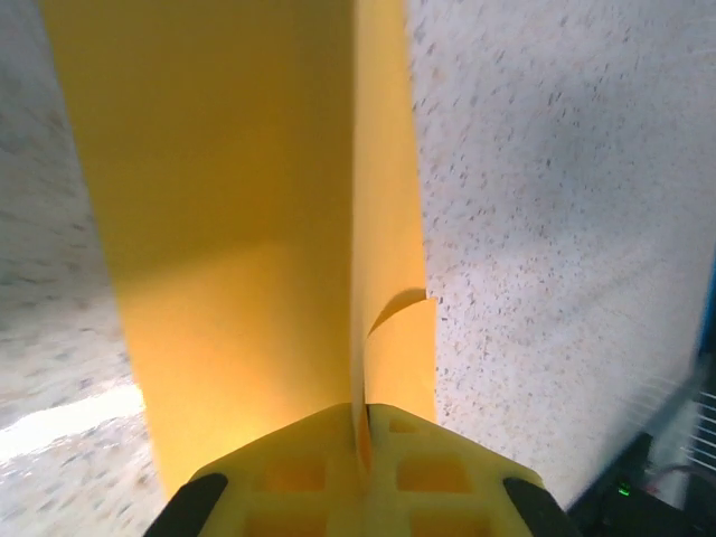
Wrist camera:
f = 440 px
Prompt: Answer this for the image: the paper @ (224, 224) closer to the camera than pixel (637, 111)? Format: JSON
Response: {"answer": true}

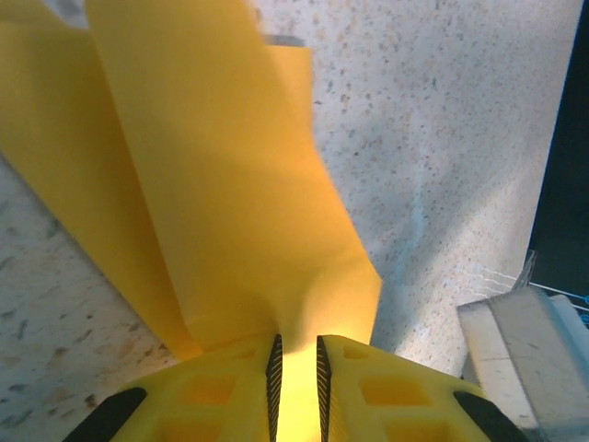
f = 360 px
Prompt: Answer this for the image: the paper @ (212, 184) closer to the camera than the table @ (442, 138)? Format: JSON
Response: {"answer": true}

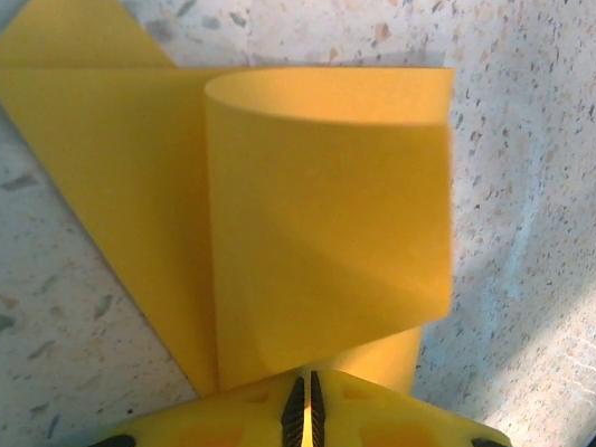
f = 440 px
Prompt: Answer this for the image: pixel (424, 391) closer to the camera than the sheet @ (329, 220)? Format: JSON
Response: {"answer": false}

